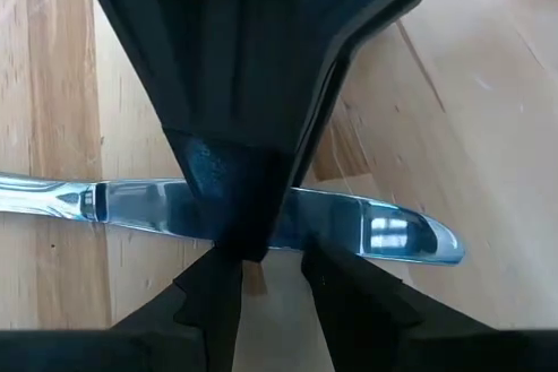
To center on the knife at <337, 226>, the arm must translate right.
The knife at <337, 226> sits 0.108 meters from the camera.
